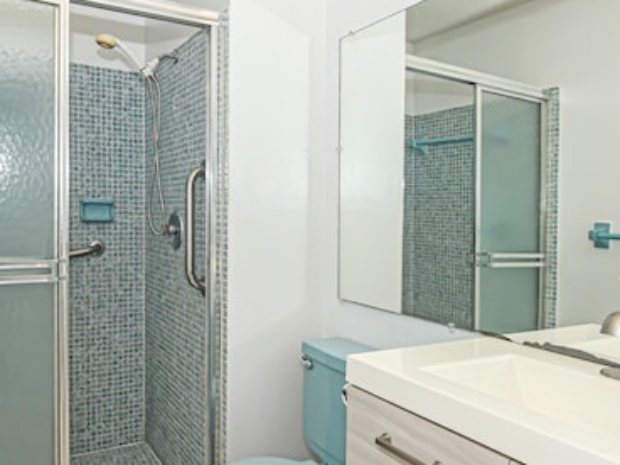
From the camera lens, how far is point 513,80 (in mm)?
1471

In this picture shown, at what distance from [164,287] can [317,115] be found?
1.11 m

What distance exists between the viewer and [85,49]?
248cm

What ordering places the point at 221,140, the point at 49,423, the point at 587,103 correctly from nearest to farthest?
the point at 587,103 → the point at 49,423 → the point at 221,140

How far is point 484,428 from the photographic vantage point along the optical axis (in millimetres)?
886

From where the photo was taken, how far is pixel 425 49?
169 centimetres

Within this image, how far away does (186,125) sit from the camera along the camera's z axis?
2128 millimetres

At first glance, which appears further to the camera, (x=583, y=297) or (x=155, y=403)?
(x=155, y=403)

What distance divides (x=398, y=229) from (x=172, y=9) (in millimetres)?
1141

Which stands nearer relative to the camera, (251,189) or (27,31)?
(27,31)

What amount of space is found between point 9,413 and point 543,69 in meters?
1.89

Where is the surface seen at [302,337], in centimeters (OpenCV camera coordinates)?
(-4, 43, 203)

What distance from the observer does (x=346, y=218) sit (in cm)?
198

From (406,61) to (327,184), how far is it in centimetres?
55

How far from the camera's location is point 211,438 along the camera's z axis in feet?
6.17

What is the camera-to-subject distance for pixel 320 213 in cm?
207

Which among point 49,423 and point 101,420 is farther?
point 101,420

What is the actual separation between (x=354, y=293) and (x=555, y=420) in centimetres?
108

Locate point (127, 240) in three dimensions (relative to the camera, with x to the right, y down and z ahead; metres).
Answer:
(-1.01, 0.04, 2.61)

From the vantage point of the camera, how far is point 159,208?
2.45 m

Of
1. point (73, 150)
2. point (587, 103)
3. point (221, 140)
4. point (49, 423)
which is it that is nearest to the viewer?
point (587, 103)

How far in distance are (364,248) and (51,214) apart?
112cm

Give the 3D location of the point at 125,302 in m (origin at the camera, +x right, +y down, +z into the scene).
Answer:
(-1.01, 0.38, 2.60)
